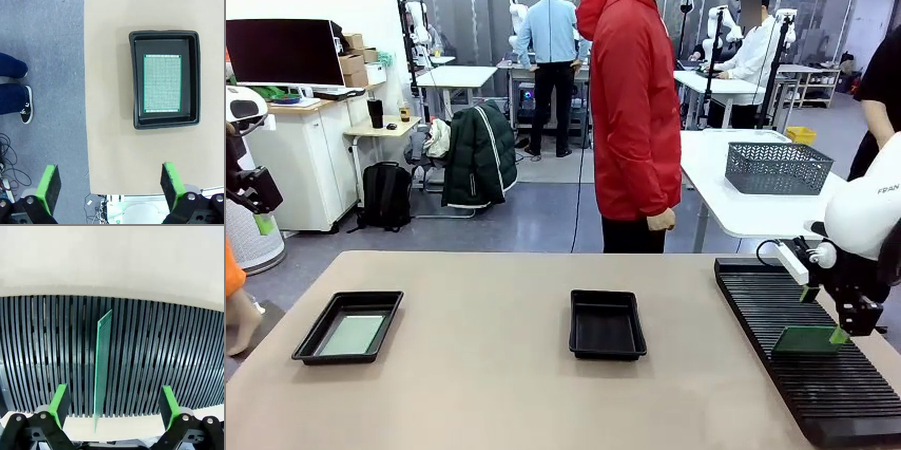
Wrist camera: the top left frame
(1) Depth-wise, the green BCB at (162, 83) or the point at (17, 105): which comes first?
Solution: Between the green BCB at (162, 83) and the point at (17, 105), the lens is nearest to the green BCB at (162, 83).
(2) From the camera, how far is the point at (28, 153) in mm?
Solution: Seen from the camera, the point at (28, 153) lies at a depth of 1428 mm.
(3) What's the z-distance of the point at (1, 24) from the camera in mm?
Solution: The distance between the camera and the point at (1, 24) comes out to 1187 mm.
(4) Camera distance of the point at (76, 153) in mm?
Solution: The point at (76, 153) has a depth from the camera of 1401 mm.
(5) the depth at the point at (90, 223) in mm?
Solution: Looking through the camera, the point at (90, 223) is about 1577 mm away.
(6) Estimate the camera's range to the point at (107, 65). Measure in mm.
Solution: Relative to the camera, the point at (107, 65) sits at a depth of 381 mm.
(7) From this vantage point, how far off is the point at (183, 144) in mm?
Solution: The scene depth at the point at (183, 144) is 417 mm.
